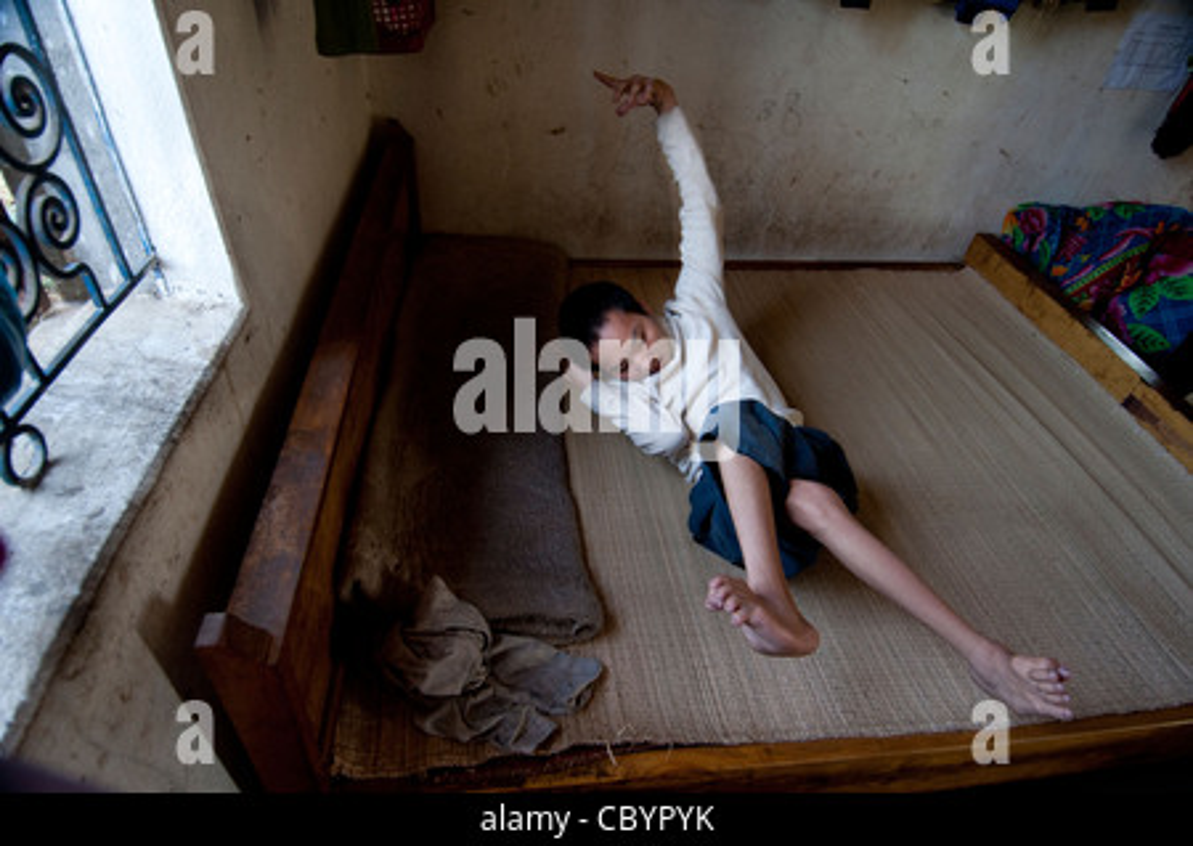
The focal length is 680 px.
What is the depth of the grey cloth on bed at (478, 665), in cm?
104.8
